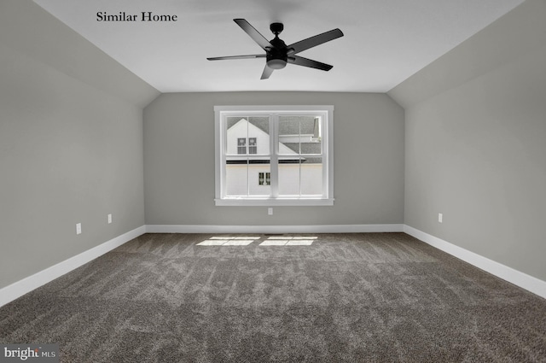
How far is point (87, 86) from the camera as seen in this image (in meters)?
3.54

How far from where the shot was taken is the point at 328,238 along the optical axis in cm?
461

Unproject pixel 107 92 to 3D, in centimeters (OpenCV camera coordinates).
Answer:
(-234, -126, 396)

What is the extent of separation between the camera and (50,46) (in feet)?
8.86

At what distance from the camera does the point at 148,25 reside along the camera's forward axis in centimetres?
264

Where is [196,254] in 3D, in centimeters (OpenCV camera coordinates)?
(-104, 99, 381)

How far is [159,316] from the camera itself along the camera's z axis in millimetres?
2182

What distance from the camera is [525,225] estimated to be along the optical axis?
2.72 m

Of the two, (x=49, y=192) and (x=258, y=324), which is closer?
(x=258, y=324)

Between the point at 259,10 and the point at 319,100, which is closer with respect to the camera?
the point at 259,10

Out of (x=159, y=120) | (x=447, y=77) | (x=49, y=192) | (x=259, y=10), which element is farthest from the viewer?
(x=159, y=120)

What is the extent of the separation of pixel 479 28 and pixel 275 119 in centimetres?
306

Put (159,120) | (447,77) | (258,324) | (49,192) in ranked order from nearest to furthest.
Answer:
(258,324)
(49,192)
(447,77)
(159,120)

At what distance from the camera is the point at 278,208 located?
5.02 metres

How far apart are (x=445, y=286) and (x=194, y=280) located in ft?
8.26

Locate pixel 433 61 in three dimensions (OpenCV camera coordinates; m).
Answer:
(2.02, -1.50, 3.52)

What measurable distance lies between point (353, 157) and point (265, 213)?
186 cm

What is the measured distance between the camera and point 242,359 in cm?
169

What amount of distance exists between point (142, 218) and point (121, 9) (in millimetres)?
3502

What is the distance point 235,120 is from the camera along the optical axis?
5.11 meters

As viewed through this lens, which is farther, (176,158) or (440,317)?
(176,158)

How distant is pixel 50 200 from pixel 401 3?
389cm

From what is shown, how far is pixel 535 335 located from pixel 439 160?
2.60 meters
